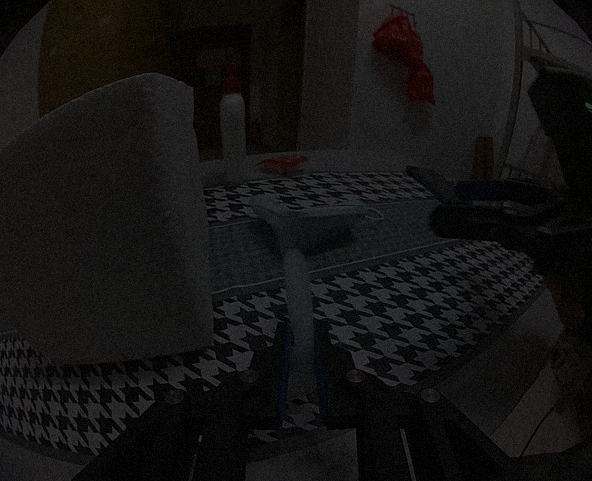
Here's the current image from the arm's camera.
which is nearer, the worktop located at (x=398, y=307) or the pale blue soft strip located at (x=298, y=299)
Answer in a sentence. Out of the worktop located at (x=398, y=307) and the pale blue soft strip located at (x=298, y=299), closest to the camera is the pale blue soft strip.
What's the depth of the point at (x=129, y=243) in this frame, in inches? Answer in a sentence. The range from the camera to the point at (x=129, y=243) is 4 inches.
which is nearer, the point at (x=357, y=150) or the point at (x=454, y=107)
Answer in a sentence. Of the point at (x=357, y=150) and the point at (x=454, y=107), the lower depth value goes to the point at (x=357, y=150).
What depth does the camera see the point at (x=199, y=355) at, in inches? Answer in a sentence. The camera is separated from the point at (x=199, y=355) by 6 inches.
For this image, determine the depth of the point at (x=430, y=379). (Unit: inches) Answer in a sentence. The point at (x=430, y=379) has a depth from the camera of 5 inches.
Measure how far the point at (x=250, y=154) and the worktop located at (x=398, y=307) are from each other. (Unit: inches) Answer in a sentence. As the crow flies, the point at (x=250, y=154) to the worktop located at (x=398, y=307) is 131 inches.
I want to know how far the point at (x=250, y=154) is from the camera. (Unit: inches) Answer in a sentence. From the look of it, the point at (x=250, y=154) is 125 inches from the camera.
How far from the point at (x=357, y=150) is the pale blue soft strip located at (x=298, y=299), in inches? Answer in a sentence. From the pale blue soft strip located at (x=298, y=299) to the point at (x=357, y=150) it is 22 inches.
